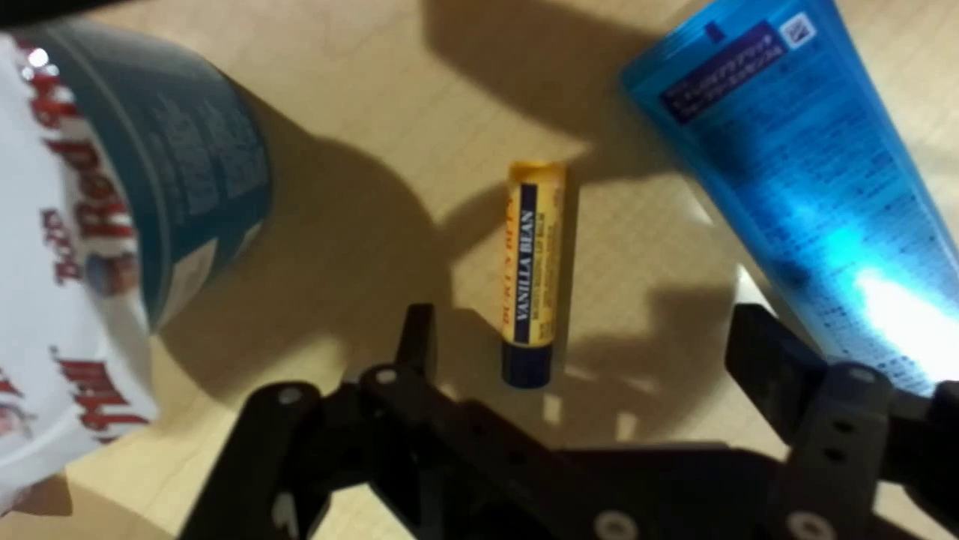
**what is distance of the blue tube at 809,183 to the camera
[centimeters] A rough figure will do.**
It's about 14 centimeters away.

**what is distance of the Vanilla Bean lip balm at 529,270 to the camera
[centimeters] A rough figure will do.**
It's about 15 centimeters away.

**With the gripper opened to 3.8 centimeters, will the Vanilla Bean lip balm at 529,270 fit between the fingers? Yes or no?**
Yes

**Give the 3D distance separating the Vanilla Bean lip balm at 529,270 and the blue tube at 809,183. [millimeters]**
They're about 75 millimeters apart.

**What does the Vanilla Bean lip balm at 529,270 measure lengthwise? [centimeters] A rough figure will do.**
Looks like 7 centimeters.

